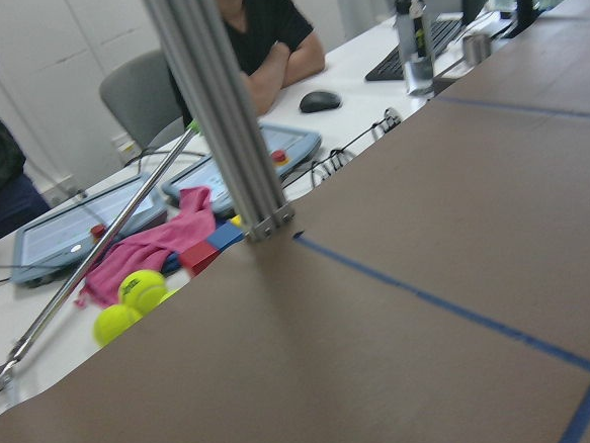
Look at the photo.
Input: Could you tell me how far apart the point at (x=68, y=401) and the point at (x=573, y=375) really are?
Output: around 47.1 centimetres
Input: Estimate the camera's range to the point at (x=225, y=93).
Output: around 52.9 centimetres
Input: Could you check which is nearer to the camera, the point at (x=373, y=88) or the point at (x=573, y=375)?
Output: the point at (x=573, y=375)
